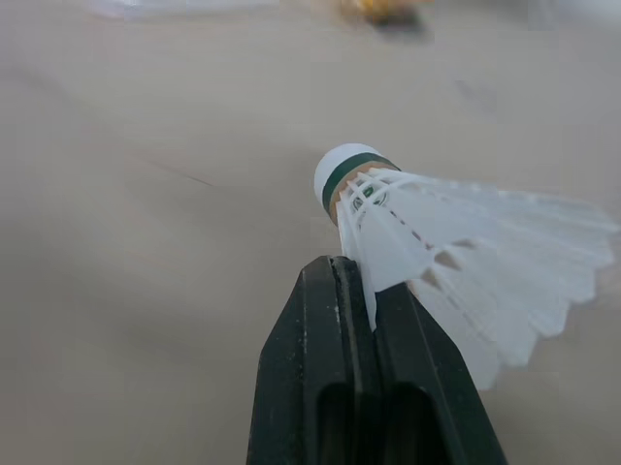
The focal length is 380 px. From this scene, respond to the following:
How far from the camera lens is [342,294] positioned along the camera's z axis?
0.070m

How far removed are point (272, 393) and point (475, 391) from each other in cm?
3.2

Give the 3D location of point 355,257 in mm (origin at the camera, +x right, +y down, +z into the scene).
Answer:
(10, 5, 84)

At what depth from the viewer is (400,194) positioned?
106 mm

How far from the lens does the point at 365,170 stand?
11.9cm

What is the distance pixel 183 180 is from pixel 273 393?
0.406 feet

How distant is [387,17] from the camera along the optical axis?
330 mm

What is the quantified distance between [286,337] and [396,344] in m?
0.018

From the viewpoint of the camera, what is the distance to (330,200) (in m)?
0.119

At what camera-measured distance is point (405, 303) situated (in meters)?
0.067

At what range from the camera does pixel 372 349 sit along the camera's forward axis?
62 millimetres

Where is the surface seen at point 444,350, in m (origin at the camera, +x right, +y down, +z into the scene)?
(0.022, 0.019, 0.063)

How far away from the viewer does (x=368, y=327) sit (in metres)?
0.065
